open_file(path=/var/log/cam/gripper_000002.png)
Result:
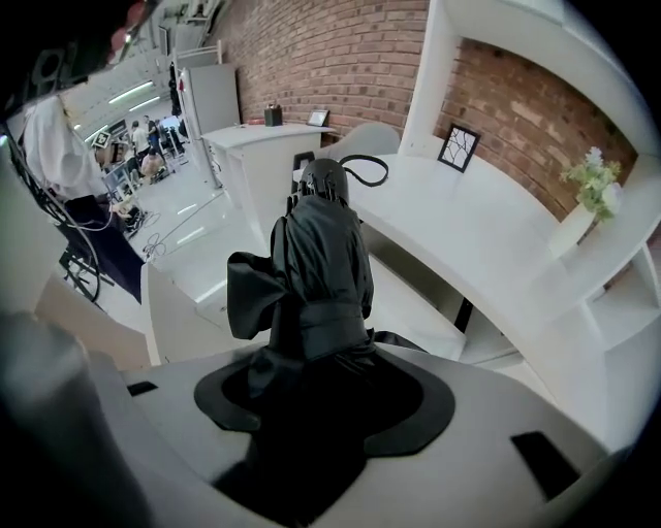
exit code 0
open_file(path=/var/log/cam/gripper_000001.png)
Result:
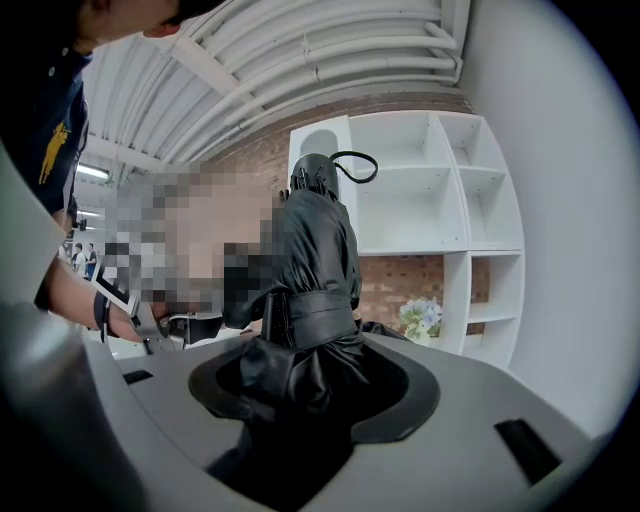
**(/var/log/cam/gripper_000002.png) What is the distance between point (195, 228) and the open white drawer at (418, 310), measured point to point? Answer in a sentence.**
I get 1.784 meters.

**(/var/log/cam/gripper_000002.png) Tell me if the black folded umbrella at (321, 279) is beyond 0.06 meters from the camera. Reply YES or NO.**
YES

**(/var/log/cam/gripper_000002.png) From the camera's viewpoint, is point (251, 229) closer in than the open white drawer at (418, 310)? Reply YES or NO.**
NO

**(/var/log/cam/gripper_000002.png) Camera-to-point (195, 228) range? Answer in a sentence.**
The camera is 1.220 meters from point (195, 228).

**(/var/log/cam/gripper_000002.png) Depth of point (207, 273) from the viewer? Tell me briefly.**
Maybe 0.966 meters.

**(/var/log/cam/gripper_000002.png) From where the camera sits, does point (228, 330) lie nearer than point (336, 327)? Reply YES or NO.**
NO

